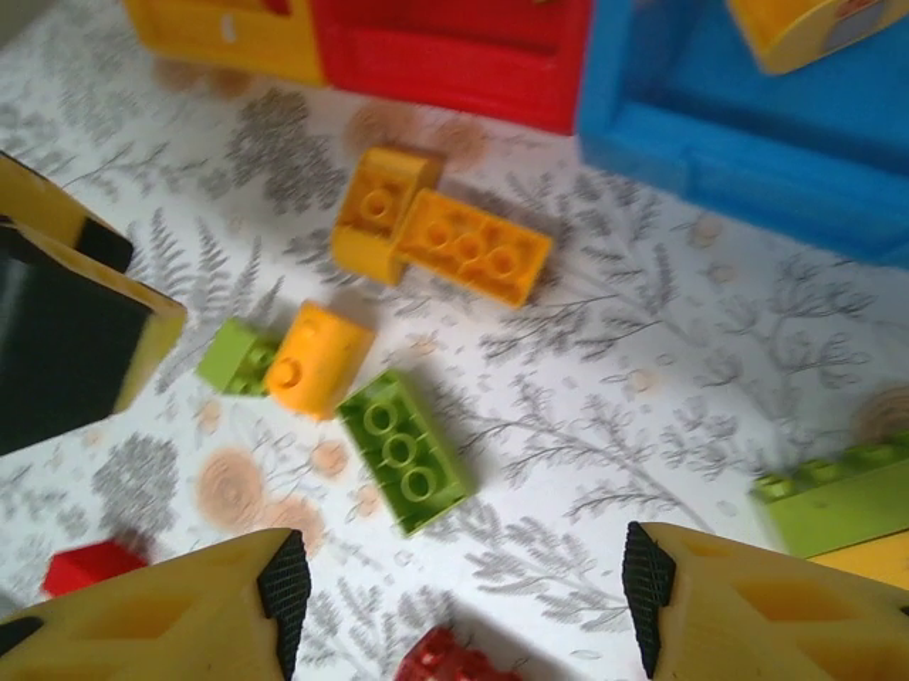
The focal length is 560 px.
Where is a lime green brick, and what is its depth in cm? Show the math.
Location: (421, 475)
Endpoints: (369, 383), (441, 514)
Span in pixels = √((441 - 369)² + (514 - 383)²) = 149 px
Actual span ≈ 6.3 cm
Distance = focal length × actual span / span in pixels = 560 × 6.3 / 149 = 23.7 cm
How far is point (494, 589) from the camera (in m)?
0.233
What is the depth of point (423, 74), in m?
0.234
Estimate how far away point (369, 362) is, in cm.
26.4
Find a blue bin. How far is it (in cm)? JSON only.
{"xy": [800, 155], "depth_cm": 17.1}
